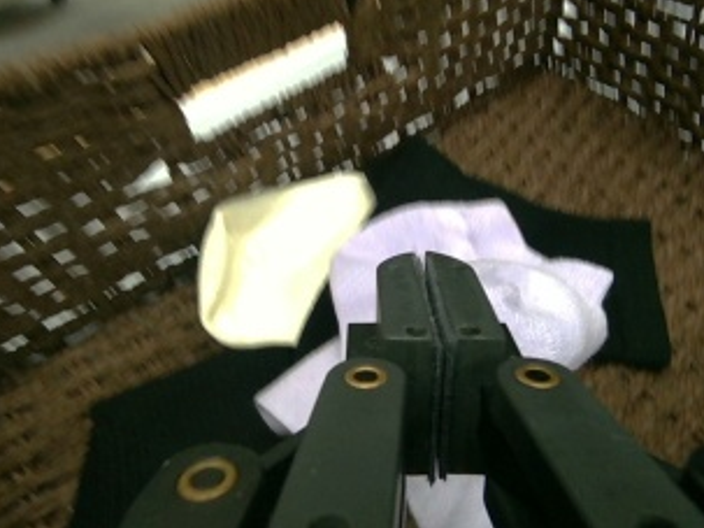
### Find a black cloth and give the pixel.
(619, 277)

### Work out how far pixel (623, 203) is from the camera's viewpoint. Report lengths in mm. A rough figure will do. Digits only.
249

### Using depth, how far is pixel (168, 284) from pixel (252, 147) in mm? A rough figure will do. Digits only.
74

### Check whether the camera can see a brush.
No

